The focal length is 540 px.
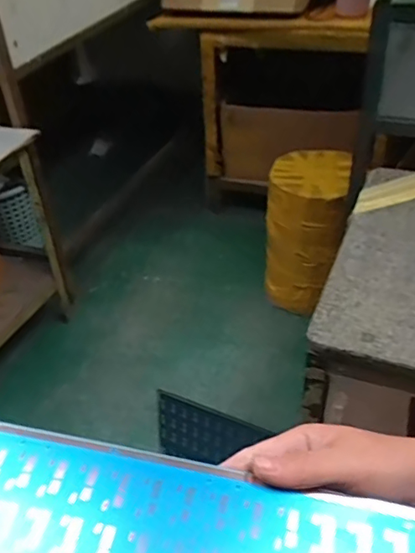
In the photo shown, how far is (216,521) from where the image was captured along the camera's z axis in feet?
0.954

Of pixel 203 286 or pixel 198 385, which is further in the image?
pixel 203 286

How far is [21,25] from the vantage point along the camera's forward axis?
112.7 cm

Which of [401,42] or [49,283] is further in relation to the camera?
[49,283]

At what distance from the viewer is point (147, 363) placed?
1.252 m

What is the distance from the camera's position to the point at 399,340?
1.963 ft

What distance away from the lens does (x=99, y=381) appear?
47.95 inches

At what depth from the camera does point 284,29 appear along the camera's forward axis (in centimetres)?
136.6

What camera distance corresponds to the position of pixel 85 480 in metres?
0.302

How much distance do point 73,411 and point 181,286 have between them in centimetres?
44.9

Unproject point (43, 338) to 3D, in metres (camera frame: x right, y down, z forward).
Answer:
(-0.400, 0.150, 1.294)

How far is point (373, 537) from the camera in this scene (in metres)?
0.288

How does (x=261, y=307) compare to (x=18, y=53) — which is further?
(x=261, y=307)

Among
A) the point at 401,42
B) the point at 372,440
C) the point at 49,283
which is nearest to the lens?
the point at 372,440

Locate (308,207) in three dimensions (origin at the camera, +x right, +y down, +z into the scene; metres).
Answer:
(0.209, -0.143, 1.170)

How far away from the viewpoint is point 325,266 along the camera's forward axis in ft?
4.090

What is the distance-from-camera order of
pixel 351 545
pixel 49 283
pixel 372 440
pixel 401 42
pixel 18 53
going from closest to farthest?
pixel 351 545, pixel 372 440, pixel 401 42, pixel 18 53, pixel 49 283

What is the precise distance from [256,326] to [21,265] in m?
0.595

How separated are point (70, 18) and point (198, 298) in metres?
0.701

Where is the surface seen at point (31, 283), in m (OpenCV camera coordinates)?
(-0.430, 0.018, 1.308)

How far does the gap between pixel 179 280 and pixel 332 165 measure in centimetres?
48.8

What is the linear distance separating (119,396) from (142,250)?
0.520 m

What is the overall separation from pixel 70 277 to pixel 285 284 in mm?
540
